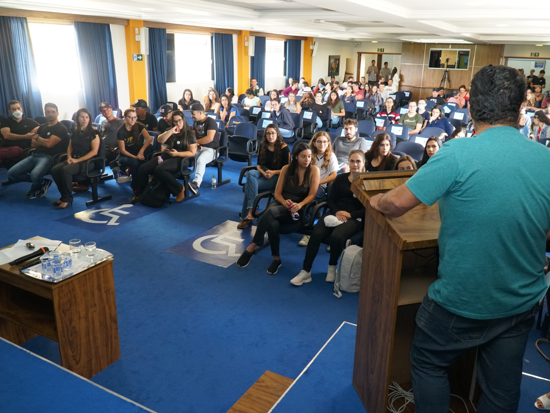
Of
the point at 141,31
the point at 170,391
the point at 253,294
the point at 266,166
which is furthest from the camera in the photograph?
the point at 141,31

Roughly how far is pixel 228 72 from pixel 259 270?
12.0 metres

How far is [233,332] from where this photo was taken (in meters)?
3.34

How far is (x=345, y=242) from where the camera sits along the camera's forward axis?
13.6 ft

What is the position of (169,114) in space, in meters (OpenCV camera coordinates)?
(-1.71, -1.48, 7.42)

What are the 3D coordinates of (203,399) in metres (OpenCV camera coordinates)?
(-0.41, 1.11, 2.64)

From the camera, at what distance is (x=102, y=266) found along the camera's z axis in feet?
9.05

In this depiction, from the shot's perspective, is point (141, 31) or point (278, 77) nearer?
point (141, 31)

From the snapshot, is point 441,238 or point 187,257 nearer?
point 441,238

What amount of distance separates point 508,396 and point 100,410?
1659 millimetres

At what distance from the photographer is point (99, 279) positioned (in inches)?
109

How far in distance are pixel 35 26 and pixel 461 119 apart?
30.2ft

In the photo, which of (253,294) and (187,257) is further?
(187,257)

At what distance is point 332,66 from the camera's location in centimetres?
2187

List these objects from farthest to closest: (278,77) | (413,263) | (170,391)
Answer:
(278,77), (170,391), (413,263)

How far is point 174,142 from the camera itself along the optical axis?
631cm

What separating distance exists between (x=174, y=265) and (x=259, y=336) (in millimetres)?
1482

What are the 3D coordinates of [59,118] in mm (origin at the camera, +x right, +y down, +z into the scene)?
(-4908, -2007, 10524)

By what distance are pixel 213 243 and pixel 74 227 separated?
174 cm

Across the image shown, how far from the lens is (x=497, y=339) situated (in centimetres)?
145

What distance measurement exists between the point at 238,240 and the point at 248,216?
46cm

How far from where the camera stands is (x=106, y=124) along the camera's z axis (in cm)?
767

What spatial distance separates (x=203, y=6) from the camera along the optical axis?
305 inches
